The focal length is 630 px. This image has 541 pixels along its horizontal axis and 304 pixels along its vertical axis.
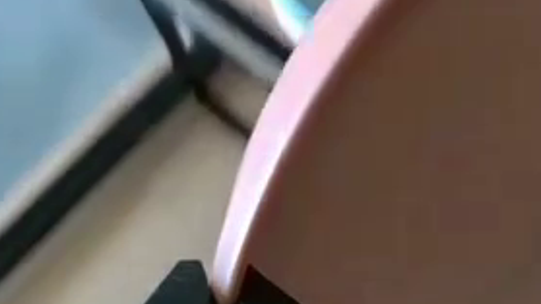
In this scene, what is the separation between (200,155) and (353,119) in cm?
31.2

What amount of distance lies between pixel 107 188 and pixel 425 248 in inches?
12.49

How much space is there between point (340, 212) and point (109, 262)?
0.306 metres

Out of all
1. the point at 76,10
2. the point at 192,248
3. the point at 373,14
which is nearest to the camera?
the point at 373,14

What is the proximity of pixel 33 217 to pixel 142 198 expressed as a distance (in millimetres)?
72

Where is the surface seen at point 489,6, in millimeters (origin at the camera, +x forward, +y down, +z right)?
(102, -22, 32)

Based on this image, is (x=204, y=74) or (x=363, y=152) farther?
(x=204, y=74)

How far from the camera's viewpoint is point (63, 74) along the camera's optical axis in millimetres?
1445

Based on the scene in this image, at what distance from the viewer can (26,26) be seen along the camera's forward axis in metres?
1.507

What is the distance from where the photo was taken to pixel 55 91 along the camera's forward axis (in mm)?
1428

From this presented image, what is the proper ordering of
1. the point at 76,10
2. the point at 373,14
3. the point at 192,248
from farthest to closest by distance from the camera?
the point at 76,10 > the point at 192,248 > the point at 373,14

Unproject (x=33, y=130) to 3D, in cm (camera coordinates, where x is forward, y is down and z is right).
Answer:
(139.6, -5.0, -54.8)

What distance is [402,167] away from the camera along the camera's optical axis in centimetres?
11.0

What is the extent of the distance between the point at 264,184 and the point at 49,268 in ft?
1.098

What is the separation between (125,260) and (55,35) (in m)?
1.235

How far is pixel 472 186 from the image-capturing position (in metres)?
0.117

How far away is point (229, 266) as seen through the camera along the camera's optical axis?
9.4cm

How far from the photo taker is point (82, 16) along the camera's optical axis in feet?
4.927

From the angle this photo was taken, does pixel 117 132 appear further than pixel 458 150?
Yes

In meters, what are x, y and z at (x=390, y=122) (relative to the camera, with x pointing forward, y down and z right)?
(0.106, -0.005, 0.019)

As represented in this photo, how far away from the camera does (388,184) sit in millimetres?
111

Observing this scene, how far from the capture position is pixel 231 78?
42.8 centimetres
